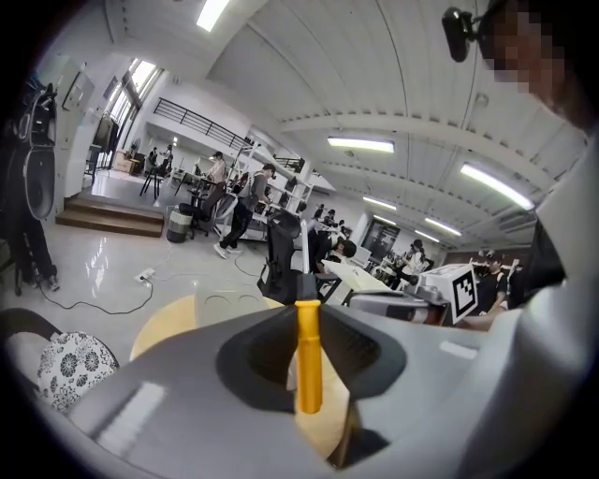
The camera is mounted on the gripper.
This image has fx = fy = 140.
Which sits in front relative to the camera, point x=390, y=303 or point x=358, y=256?
point x=390, y=303

Which sits in front relative to the camera, point x=279, y=117 or point x=415, y=125?
point x=415, y=125

Which sits in front relative to the camera, point x=197, y=276 or point x=178, y=283?
point x=178, y=283

how far away is point x=256, y=262 from the camera in this shot
8.0 feet

